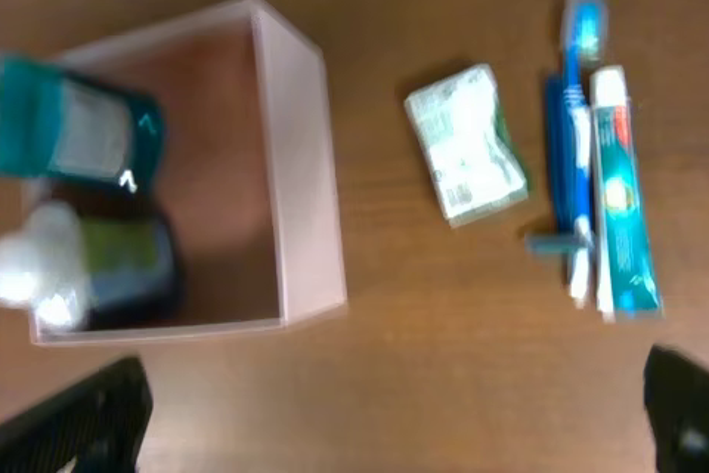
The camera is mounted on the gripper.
> Euclidean distance, fingertips → the toothbrush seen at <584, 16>? Use m. Answer in JSON.
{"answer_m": 0.288}
> the bottle seen at <52, 124> less than 0.2 m from the end effector fingertips
Answer in JSON.
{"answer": false}
> I need to line up with the toothpaste tube seen at <627, 290>. How far sideways? Use m. Answer in JSON. Count right as positive.
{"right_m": 0.149}
> how far do the fingers have to go forward to get to the toothpaste tube seen at <627, 290>
Use m. Answer in JSON.
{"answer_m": 0.170}
